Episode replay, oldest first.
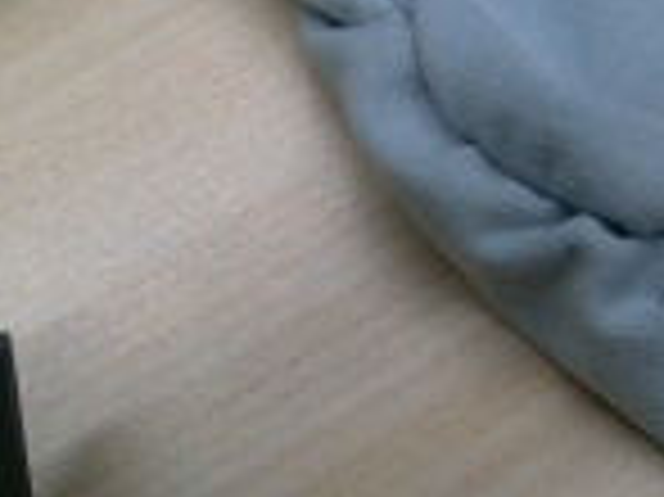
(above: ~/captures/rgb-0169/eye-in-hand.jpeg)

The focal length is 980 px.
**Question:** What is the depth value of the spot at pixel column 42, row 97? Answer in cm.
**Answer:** Around 12.0 centimeters.

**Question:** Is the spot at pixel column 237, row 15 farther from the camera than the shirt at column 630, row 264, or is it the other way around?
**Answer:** The spot at pixel column 237, row 15, it's more distant.

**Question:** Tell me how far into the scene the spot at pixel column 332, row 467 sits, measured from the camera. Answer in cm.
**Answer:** Estimated at 10.1 centimeters.

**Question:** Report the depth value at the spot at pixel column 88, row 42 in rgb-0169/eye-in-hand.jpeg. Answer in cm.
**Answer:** Estimated at 12.3 centimeters.

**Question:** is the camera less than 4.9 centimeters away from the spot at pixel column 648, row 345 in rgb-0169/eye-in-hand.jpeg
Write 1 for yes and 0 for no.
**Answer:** 0

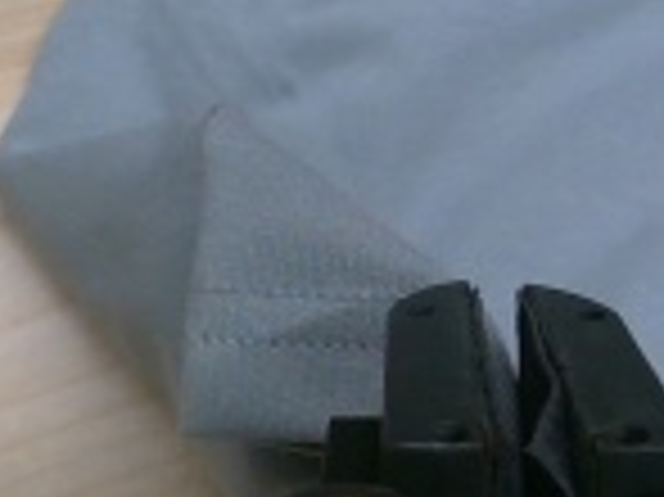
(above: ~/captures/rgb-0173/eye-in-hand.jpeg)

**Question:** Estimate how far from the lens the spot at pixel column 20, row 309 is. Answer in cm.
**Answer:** Depth: 17.5 centimeters.

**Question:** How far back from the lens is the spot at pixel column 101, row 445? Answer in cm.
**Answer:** 16.7 centimeters or so.

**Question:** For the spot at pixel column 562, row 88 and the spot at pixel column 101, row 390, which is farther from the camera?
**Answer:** I'd go with the spot at pixel column 562, row 88.

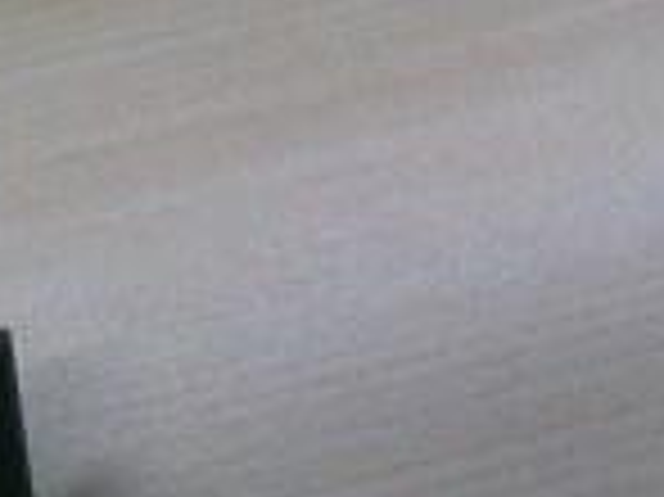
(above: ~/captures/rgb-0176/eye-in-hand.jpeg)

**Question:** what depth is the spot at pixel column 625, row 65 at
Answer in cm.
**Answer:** I'd estimate 12.3 centimeters.

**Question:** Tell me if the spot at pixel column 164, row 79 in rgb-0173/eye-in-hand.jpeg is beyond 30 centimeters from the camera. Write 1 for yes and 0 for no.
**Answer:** 0

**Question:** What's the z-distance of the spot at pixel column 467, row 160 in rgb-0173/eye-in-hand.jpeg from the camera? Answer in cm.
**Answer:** 19.7 centimeters or so.

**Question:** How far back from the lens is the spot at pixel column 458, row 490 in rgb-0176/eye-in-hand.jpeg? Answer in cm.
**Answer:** It's 9.8 centimeters away.

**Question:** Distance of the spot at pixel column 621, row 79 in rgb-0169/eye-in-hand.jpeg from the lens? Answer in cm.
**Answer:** I'd estimate 9.7 centimeters.

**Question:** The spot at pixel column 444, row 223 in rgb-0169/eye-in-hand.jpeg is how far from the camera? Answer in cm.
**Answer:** Approximately 9.2 centimeters.

